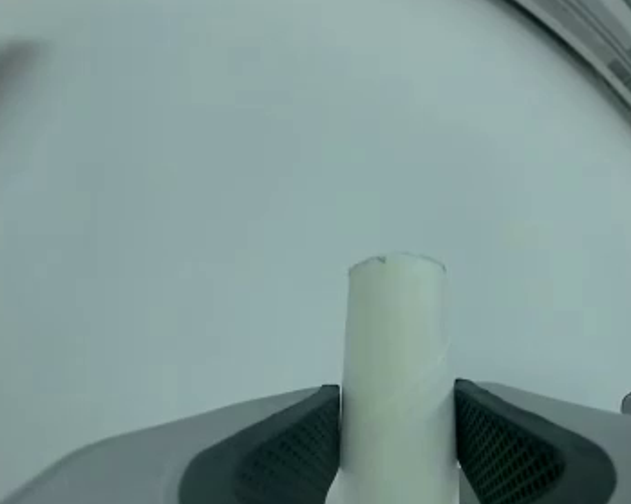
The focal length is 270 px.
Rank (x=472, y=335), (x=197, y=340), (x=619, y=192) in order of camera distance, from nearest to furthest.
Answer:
(x=197, y=340) < (x=472, y=335) < (x=619, y=192)

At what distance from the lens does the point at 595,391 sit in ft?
0.812

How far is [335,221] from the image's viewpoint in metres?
0.262

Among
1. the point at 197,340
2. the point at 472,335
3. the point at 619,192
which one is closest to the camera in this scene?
the point at 197,340

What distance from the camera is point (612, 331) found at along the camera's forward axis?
0.948 feet

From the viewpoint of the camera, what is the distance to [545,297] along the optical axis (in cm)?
28.0

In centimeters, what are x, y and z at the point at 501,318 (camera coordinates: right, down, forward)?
(20.8, 7.9, 25.8)

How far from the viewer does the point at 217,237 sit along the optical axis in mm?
240

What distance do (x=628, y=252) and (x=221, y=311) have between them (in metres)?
0.805

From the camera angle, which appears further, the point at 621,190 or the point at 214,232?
the point at 621,190

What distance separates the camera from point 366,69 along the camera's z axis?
1.147ft

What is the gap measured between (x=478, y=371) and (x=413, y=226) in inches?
6.71

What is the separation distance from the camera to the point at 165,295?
21.9 centimetres

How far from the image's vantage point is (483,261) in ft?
0.915

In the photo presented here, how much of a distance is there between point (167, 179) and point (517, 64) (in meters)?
0.838

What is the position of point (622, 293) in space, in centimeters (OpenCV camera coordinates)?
(60.2, 9.0, 32.6)

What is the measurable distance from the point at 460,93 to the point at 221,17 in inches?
15.92

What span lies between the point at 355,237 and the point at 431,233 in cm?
8.9

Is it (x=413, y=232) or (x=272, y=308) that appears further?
(x=413, y=232)

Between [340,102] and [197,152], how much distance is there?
0.178 m

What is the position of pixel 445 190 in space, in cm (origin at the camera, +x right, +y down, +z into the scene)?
(15.6, -7.7, 30.1)

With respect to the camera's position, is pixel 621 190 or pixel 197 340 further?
pixel 621 190

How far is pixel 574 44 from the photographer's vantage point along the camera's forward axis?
61.9 cm
